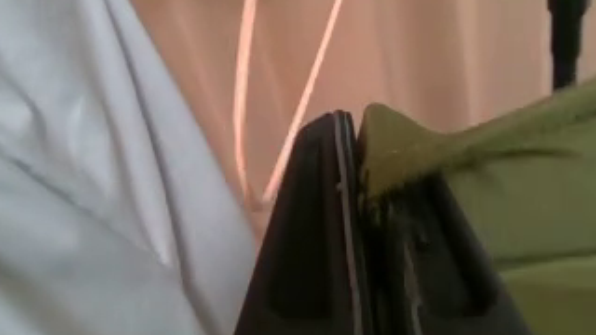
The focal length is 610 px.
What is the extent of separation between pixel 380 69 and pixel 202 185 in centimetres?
40.8

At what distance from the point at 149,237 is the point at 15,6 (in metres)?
0.193

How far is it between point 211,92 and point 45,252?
0.405 m

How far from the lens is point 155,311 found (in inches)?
18.09

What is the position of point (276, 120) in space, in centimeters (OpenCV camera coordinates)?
(-3.1, -6.5, 81.4)

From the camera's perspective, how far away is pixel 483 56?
0.958 metres

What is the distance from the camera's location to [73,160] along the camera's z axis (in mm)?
378

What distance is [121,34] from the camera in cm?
44.8

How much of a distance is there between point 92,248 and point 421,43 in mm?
622

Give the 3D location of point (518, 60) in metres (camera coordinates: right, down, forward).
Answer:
(0.364, -0.180, 1.006)

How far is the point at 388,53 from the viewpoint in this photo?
85.4cm

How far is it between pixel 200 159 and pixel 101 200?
148mm

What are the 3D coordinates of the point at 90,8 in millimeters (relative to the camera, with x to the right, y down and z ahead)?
(-142, -109, 413)

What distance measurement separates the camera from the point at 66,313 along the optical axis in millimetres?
368

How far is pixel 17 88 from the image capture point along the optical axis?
13.40 inches

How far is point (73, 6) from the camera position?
0.392 meters

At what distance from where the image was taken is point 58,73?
36.7 centimetres

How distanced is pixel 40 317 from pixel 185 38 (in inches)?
16.04
